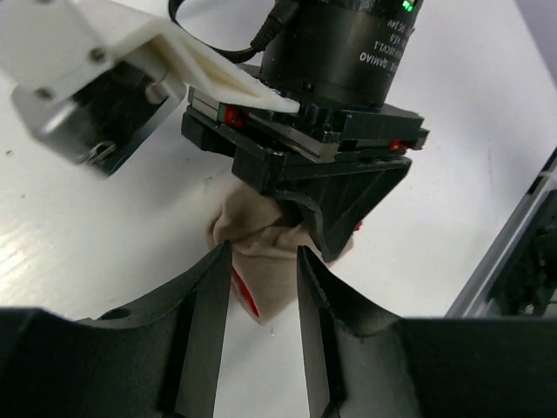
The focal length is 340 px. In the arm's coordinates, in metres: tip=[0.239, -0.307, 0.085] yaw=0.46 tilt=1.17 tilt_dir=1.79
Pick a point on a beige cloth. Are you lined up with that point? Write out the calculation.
Beige cloth: pixel (248, 219)
Where the gripper would land if lowered straight down: (211, 262)
Gap right in the picture: about 0.010 m
Gap up in the picture: about 0.022 m
Picture right, in the arm's axes = (cos(yaw), sin(yaw)) = (cos(0.46), sin(0.46)) = (0.896, 0.444)
Picture up, in the arm's axes = (-sin(yaw), cos(yaw)) = (-0.444, 0.896)
Move = gap right * picture right + gap up * picture up = 0.010 * (0.896, 0.444) + 0.022 * (-0.444, 0.896) = (-0.001, 0.024) m
New position = tip + move = (0.239, -0.307) + (-0.001, 0.024) = (0.238, -0.283) m
Distance to move = sqrt((-0.001)^2 + 0.024^2) = 0.024 m
Lined up (within 0.02 m)? 0.024 >= 0.02, so no
